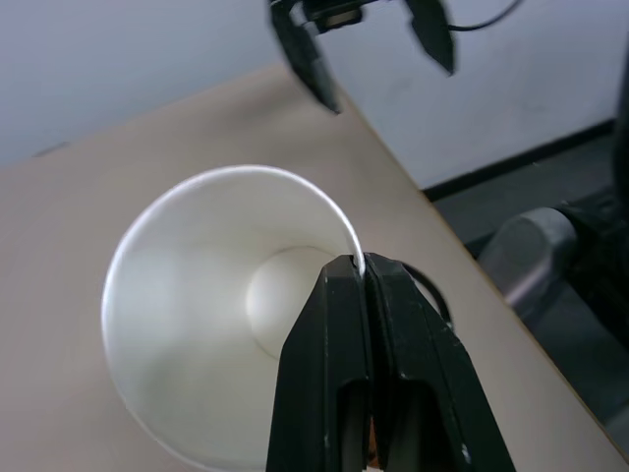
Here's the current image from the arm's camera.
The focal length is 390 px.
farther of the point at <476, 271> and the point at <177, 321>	the point at <476, 271>
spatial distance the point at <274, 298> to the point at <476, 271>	24.4 cm
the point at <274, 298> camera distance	15.9 cm
